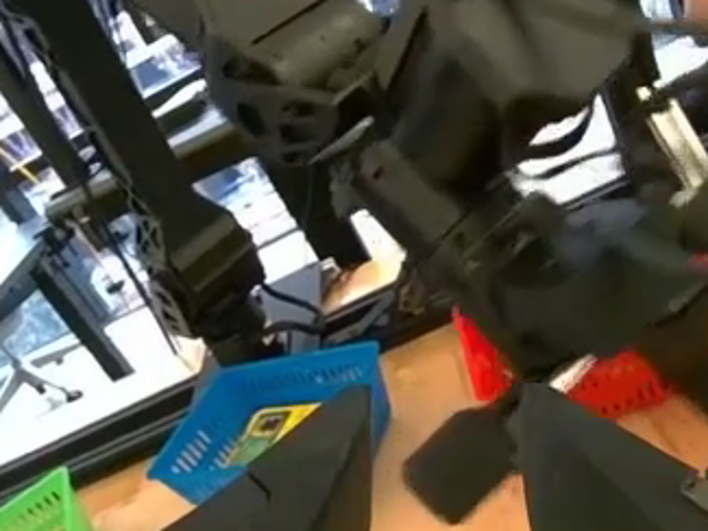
(1) Distance of the spot at column 105, row 48 from the lens? No need to be exact.
Solution: around 47 cm
(2) Taking the spot at column 216, row 46 as the closer one, how much farther is the spot at column 107, row 42? No need to be exact.
Solution: around 16 cm
(3) is the spot at column 205, row 310 nearer to camera compared to the spot at column 580, row 236
Return a boolean.
Solution: false
(4) how far between the spot at column 580, row 236 and the spot at column 105, row 48
No need to be exact.
Solution: around 35 cm
(5) I'd like to know which is nearer the camera: the spot at column 589, row 351 or the spot at column 35, row 175.
Solution: the spot at column 589, row 351
